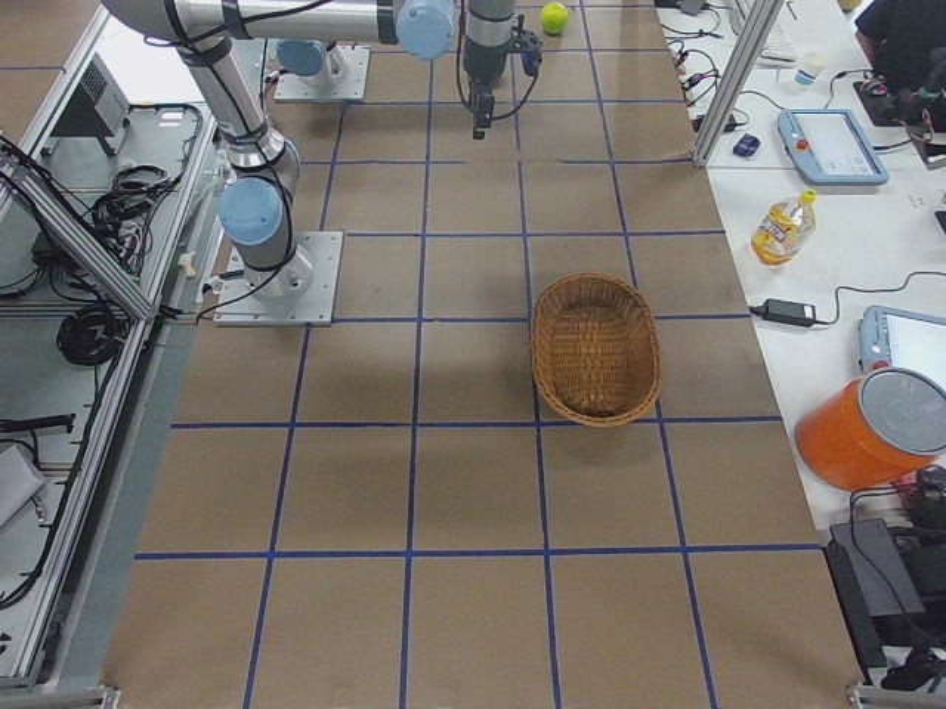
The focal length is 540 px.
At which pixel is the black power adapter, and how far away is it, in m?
(788, 312), 1.254 m
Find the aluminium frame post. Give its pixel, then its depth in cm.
(757, 34), 110.7 cm
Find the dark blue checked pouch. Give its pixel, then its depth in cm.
(748, 144), 152.4 cm
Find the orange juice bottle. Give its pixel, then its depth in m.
(787, 228), 1.260 m
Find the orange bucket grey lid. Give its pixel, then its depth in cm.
(880, 427), 91.7 cm
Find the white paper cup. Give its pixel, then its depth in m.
(815, 64), 1.639 m
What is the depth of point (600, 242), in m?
1.29
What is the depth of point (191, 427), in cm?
105.9
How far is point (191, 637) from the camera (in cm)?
88.3
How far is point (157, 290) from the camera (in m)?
2.04
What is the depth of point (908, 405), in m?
0.93
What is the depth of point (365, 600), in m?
0.91
